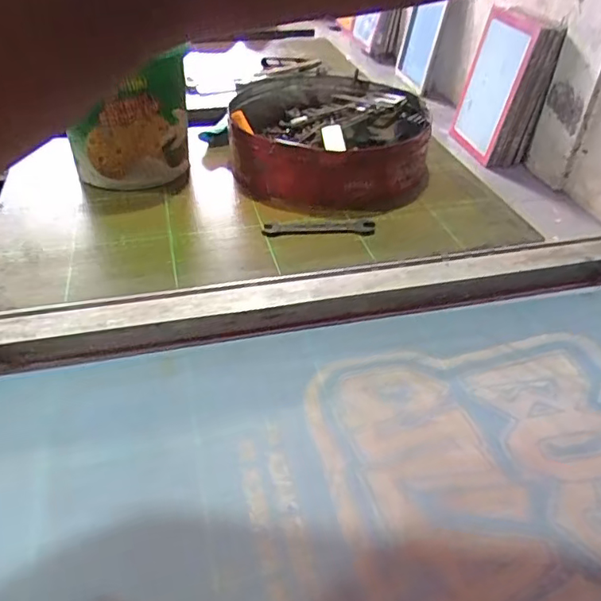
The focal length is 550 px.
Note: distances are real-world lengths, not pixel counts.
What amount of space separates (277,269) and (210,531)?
0.932 feet

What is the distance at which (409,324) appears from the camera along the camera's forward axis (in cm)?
48.7

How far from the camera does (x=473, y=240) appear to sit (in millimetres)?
604

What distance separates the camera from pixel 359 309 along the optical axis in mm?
484

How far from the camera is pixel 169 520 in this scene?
33.9 cm

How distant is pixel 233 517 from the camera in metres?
0.34

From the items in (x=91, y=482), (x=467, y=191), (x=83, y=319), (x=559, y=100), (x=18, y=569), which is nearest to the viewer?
(x=18, y=569)

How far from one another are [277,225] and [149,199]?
0.547 feet

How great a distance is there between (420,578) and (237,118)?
52.2cm

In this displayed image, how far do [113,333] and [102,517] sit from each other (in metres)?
0.15

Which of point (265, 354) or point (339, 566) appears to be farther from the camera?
point (265, 354)

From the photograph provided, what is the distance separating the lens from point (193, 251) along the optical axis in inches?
22.79

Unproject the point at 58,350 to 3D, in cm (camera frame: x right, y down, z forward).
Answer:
(-19.3, 4.0, 43.5)

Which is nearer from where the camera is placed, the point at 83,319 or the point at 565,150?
the point at 83,319

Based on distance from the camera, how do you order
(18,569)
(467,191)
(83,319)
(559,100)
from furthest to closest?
(559,100), (467,191), (83,319), (18,569)

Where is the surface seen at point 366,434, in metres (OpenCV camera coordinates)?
(0.047, 0.096, 0.390)

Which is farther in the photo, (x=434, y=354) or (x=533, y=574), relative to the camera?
(x=434, y=354)

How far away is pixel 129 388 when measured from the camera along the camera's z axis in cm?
42.3

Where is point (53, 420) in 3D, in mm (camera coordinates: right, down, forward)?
(-180, 88, 398)

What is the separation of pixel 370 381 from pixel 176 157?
412 millimetres

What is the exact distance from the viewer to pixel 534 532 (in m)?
0.34

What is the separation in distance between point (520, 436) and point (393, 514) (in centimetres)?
11.7

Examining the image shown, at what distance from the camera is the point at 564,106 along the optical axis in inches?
93.71
